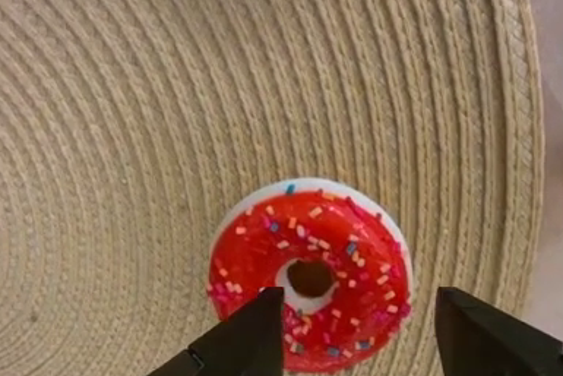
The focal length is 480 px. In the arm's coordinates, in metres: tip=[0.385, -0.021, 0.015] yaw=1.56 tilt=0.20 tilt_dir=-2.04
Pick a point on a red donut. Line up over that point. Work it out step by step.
Red donut: at (309, 274)
Going straight down, the gripper lands at: (370, 312)
Gap right in the image ≈ -0.015 m
Gap up in the image ≈ 0.007 m
Image right, in the arm's axes = (cos(yaw), sin(yaw)) = (cos(1.56), sin(1.56)) = (0.011, 1.000)
Image up, in the arm's axes = (-sin(yaw), cos(yaw)) = (-1.000, 0.011)
Move = gap right × image right + gap up × image up = -0.015 × (0.011, 1.000) + 0.007 × (-1.000, 0.011) = (-0.007, -0.015) m
New position = tip + move = (0.385, -0.021) + (-0.007, -0.015) = (0.378, -0.036) m
Length of the move = √((-0.007)² + (-0.015)²) = 0.017 m
Lined up to begin with (within 0.02 m)? 0.017 < 0.02, so yes
